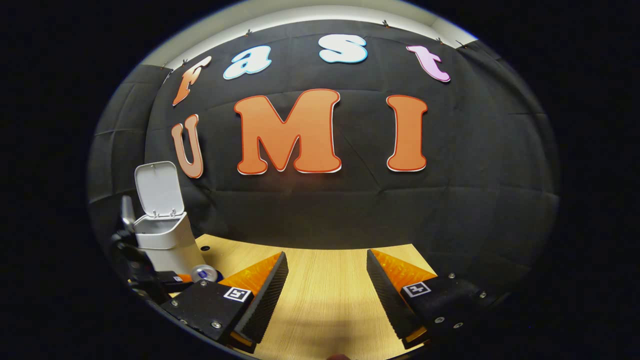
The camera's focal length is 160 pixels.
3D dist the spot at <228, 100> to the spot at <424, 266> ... 103.7 centimeters
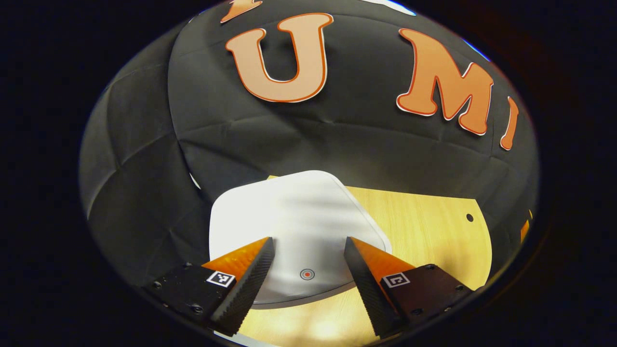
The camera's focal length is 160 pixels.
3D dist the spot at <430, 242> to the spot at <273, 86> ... 83.7 centimeters
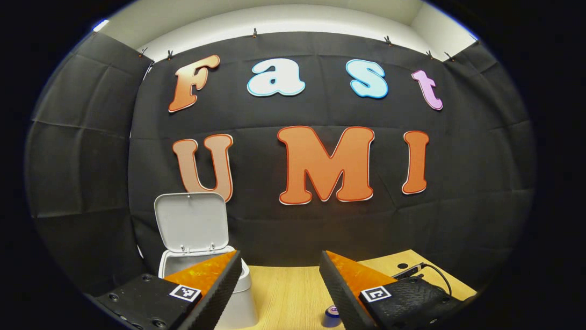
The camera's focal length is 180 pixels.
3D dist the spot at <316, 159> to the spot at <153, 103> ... 99.8 centimeters
